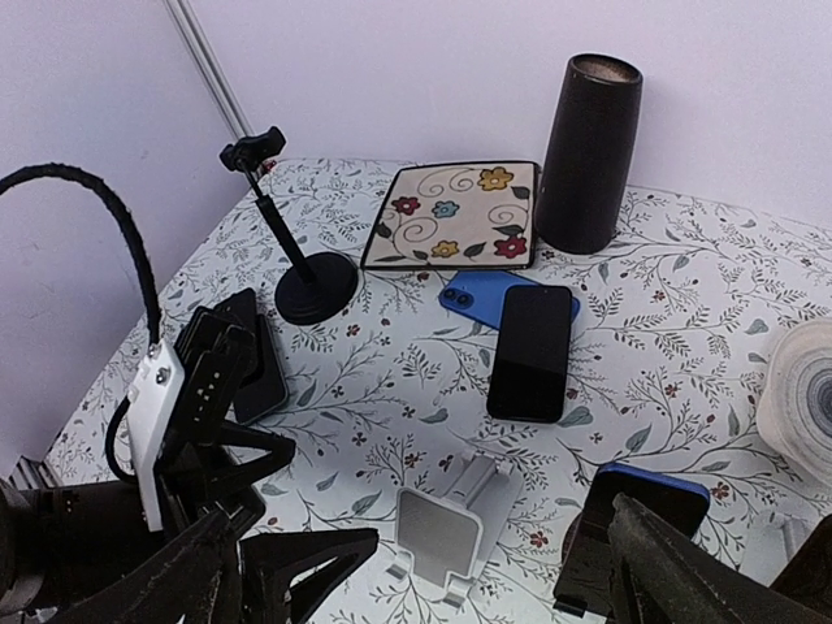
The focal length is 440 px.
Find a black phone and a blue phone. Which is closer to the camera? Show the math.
Black phone: pixel (527, 389), depth ≈ 39.4 cm
Blue phone: pixel (475, 293), depth ≈ 48.4 cm
Comparison: 39.4 < 48.4
Closer to the camera: black phone
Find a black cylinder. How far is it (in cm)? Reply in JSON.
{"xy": [596, 117], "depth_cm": 34.9}
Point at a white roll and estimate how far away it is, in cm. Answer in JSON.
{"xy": [796, 402], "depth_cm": 30.1}
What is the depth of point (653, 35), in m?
0.376
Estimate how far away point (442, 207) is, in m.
0.589
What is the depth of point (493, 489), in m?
0.345
